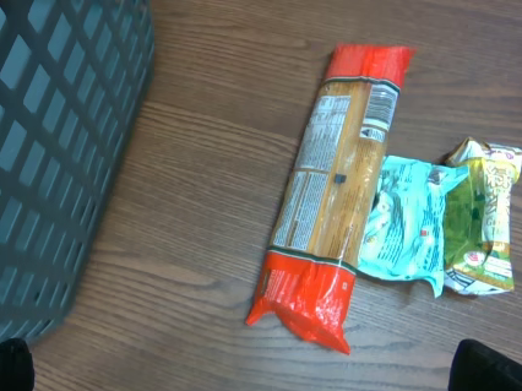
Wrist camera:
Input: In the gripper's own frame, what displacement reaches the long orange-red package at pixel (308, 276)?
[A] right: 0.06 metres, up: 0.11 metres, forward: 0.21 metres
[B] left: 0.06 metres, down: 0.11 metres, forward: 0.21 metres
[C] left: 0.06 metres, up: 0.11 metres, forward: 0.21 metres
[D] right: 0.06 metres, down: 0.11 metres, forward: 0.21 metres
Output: D
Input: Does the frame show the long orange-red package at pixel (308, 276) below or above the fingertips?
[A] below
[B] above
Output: B
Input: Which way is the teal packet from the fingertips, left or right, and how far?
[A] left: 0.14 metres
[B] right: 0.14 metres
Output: B
